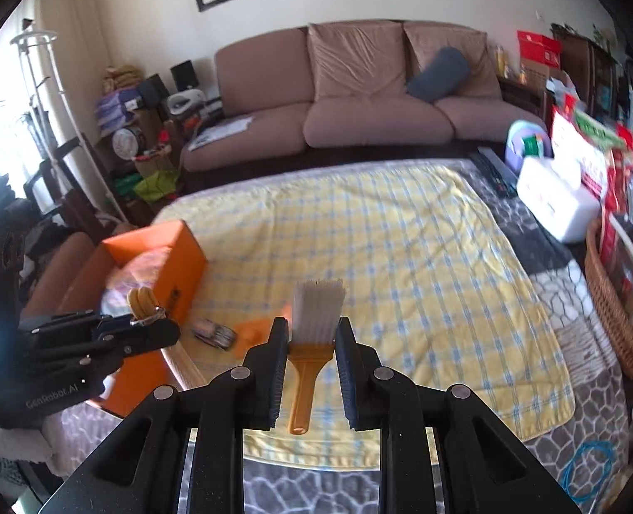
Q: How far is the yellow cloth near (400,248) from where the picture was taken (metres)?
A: 0.368 m.
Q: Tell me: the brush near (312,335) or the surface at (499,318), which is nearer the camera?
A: The brush near (312,335).
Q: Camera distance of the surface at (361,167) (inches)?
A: 22.4 in.
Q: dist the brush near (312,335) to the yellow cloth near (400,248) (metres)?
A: 0.297 m.
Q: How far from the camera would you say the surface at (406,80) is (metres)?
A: 1.122 m.
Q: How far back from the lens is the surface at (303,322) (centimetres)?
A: 10.3 cm.
